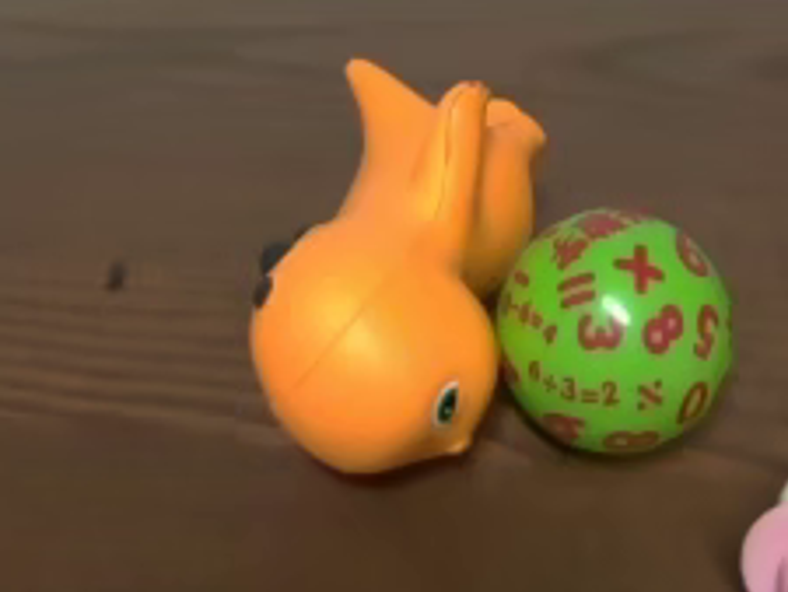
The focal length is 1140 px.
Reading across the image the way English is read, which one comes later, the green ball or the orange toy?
The green ball
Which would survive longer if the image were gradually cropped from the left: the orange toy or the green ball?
The green ball
